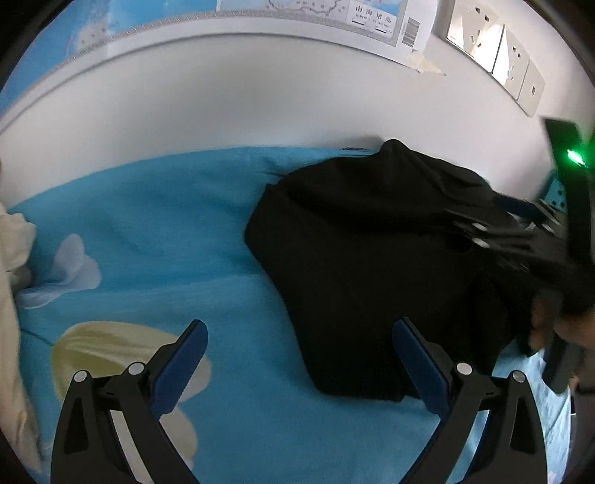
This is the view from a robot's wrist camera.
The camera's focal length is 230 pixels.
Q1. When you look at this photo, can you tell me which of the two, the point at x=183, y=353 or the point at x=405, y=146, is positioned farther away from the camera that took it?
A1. The point at x=405, y=146, it's more distant.

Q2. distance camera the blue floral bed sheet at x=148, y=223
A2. The camera is 15.6 cm from the blue floral bed sheet at x=148, y=223.

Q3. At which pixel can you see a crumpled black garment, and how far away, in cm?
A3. x=372, y=260, 13.6 cm

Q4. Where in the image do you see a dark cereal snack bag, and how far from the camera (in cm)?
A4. I can't find the dark cereal snack bag in this picture.

